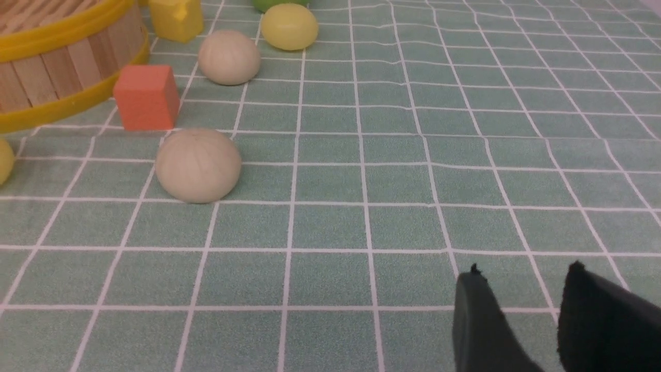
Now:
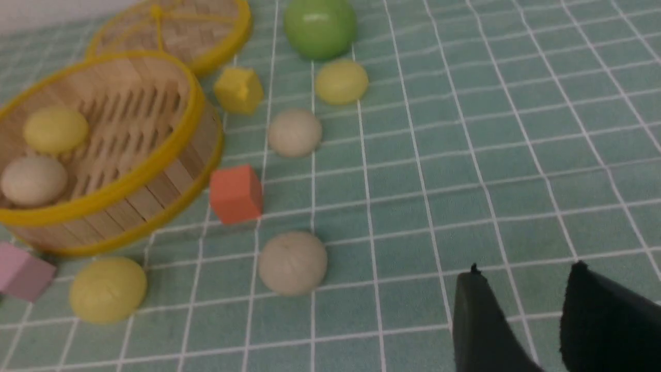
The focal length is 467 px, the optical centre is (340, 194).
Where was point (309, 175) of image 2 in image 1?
[236, 102]
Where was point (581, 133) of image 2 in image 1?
[522, 111]
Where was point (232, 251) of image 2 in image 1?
[128, 155]
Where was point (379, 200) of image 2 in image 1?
[310, 133]
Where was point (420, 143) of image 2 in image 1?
[362, 94]
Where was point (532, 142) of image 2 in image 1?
[473, 110]
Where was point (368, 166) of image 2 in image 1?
[304, 105]
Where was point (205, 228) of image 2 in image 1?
[103, 129]
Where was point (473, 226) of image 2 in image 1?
[407, 168]
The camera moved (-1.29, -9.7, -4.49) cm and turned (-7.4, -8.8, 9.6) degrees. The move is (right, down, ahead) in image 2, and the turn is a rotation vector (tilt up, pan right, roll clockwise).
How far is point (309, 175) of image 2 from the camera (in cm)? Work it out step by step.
Match in image 1: (236, 102)
Lens distortion: small
With the camera's turn undone = (236, 102) rotated by (7.4, 8.8, -9.6) degrees = (288, 54)
Shift in y = 54 - 175 = -121 px
Pixels from centre = 54 - 194 = -140 px
Depth = (focal length * move down - pixels from centre * move ahead) / shift = (467 * (-9.7) - (-140) * (-4.49)) / (-121) = (-4529.9 - 628.6) / (-121) = -5158.5 / (-121) = 42.6 cm
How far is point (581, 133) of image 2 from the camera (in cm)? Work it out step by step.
Match in image 1: (522, 111)
Lens distortion: small
With the camera's turn undone = (522, 111) rotated by (7.4, 8.8, -9.6) degrees = (595, -1)
Shift in y = -1 - 133 = -134 px
Pixels from centre = -1 - 194 = -195 px
Depth = (focal length * move down - pixels from centre * move ahead) / shift = (467 * (-9.7) - (-195) * (-4.49)) / (-134) = (-4529.9 - 875.55) / (-134) = -5405.45 / (-134) = 40.3 cm
